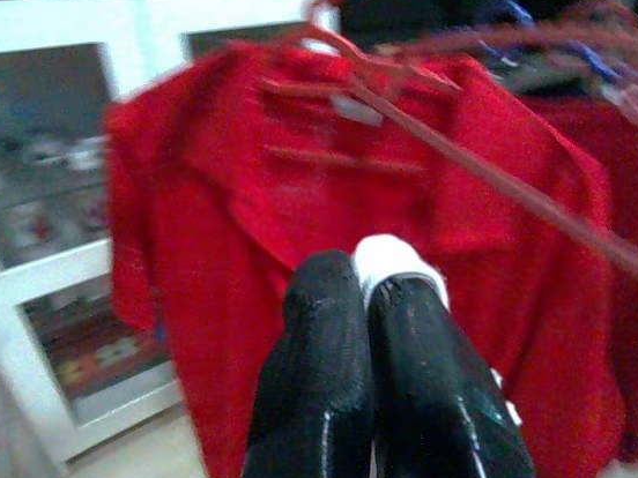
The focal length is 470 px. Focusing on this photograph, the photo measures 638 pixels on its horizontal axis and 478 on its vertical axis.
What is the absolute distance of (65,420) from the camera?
2.913ft

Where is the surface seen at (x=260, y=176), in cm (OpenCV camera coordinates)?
(-4.1, -4.4, 33.1)

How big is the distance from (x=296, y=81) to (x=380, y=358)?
0.893ft

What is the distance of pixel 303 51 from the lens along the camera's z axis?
30.8 cm

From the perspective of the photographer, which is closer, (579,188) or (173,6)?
(579,188)

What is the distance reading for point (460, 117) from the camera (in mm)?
275

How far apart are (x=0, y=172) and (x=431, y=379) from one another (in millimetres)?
944

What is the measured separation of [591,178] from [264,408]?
0.846 ft

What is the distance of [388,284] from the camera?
0.077 meters

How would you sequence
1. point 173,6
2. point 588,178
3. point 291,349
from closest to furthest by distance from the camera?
point 291,349 → point 588,178 → point 173,6

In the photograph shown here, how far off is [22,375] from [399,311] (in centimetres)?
94.7

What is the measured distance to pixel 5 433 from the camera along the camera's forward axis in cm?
101.1

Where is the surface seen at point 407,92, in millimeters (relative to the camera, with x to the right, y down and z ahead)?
(55, -90, 289)

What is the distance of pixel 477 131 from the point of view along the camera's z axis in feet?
0.898

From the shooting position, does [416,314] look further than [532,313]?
No

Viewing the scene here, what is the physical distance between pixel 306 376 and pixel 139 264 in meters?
0.385

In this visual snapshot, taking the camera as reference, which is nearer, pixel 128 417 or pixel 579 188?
pixel 579 188

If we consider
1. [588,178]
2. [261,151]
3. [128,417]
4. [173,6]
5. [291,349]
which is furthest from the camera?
[128,417]

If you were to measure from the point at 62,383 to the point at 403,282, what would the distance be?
3.519ft

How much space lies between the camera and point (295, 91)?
0.308 meters

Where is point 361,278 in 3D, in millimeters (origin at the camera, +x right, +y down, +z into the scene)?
(7, 7, 83)

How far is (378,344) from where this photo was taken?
72 millimetres

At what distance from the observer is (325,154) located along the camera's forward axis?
0.324 m
